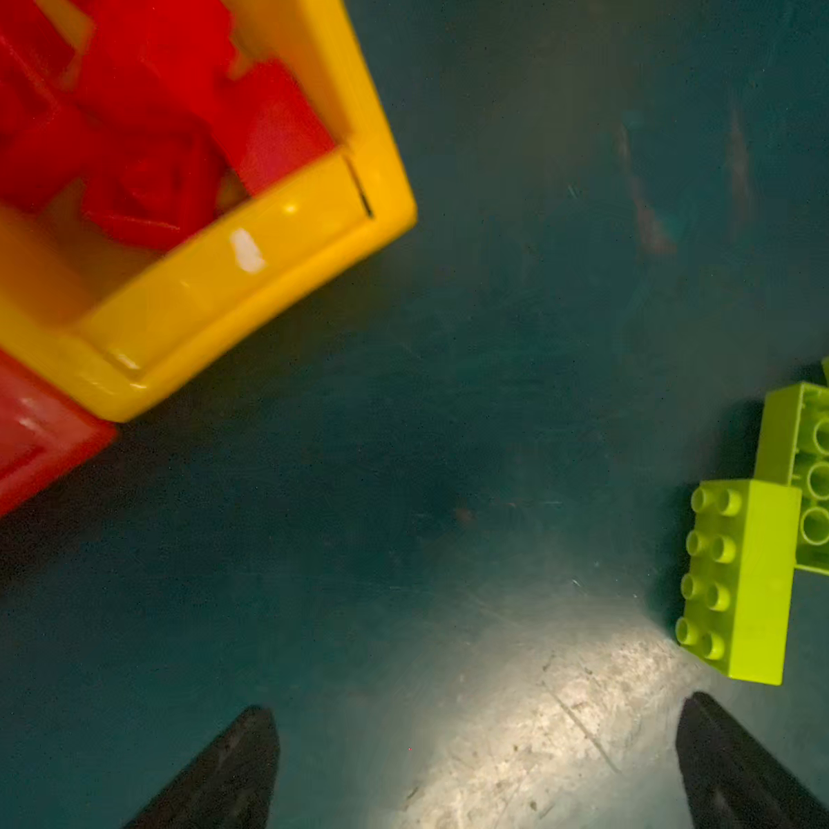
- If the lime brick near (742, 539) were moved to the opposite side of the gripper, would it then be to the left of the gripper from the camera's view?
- yes
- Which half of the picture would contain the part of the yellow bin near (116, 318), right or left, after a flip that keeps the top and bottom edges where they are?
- right
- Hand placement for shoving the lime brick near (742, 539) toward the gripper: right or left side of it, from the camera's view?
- right
